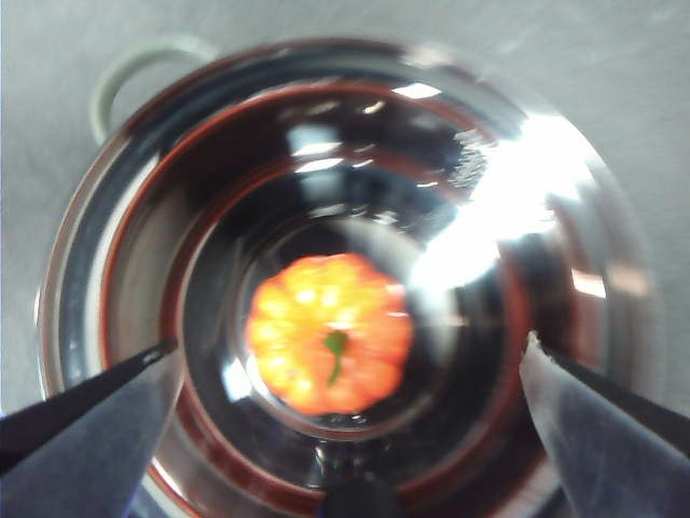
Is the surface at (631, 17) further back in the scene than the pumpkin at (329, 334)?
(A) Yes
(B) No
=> (A)
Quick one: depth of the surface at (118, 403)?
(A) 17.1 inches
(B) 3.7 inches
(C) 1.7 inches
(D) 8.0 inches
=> (B)
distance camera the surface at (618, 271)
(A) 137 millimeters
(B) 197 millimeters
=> (B)
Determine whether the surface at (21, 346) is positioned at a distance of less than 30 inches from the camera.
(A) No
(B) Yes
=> (B)
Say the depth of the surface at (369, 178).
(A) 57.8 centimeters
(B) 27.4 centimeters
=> (B)
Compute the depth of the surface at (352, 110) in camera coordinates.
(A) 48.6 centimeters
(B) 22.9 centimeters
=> (B)
